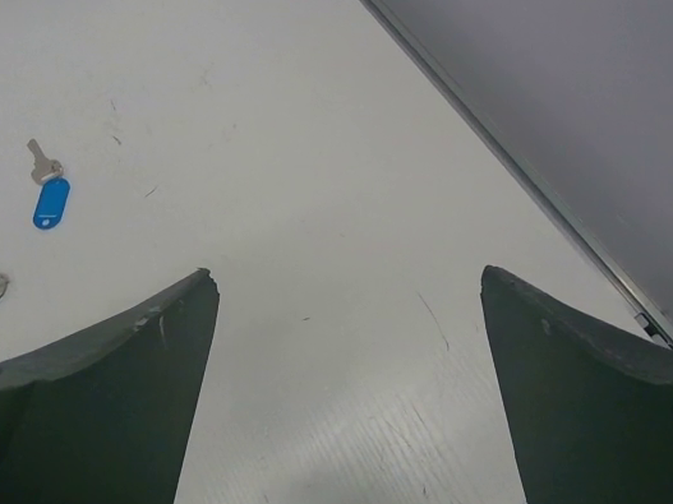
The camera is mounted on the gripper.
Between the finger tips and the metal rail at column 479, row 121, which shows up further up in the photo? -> the metal rail at column 479, row 121
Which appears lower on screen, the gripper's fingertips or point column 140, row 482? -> point column 140, row 482
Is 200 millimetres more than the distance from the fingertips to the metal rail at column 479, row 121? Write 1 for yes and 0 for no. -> 0
